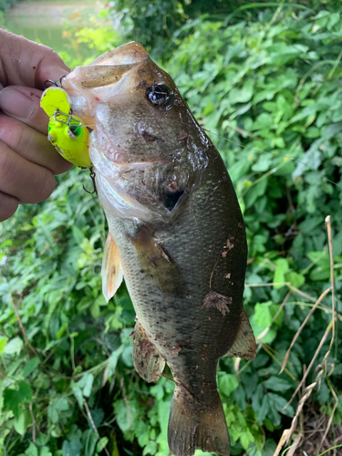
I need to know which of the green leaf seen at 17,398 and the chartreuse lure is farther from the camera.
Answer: The green leaf is more distant.
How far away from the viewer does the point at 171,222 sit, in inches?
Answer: The camera is 8.8 inches from the point at 171,222.
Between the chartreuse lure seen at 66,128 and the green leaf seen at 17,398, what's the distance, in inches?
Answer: I'd say 11.7 inches.
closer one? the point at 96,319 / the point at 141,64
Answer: It's the point at 141,64.
